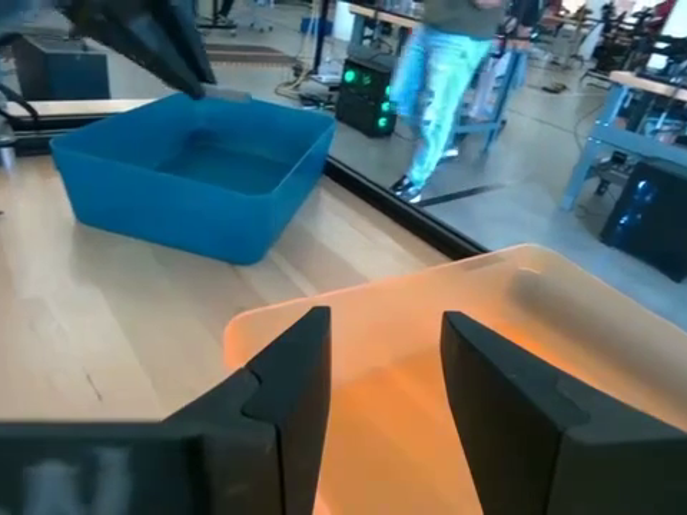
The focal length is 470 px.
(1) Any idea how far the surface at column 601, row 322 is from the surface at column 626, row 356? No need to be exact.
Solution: 3 centimeters
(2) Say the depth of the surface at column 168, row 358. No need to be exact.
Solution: The surface at column 168, row 358 sits about 29 centimeters away.
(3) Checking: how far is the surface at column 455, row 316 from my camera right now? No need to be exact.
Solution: 10 centimeters.
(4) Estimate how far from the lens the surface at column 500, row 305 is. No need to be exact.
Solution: Close to 37 centimeters.
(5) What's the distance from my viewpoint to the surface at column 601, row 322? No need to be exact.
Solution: I'd estimate 33 centimeters.
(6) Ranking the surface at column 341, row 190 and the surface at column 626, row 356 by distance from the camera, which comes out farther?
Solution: The surface at column 341, row 190 is deeper.
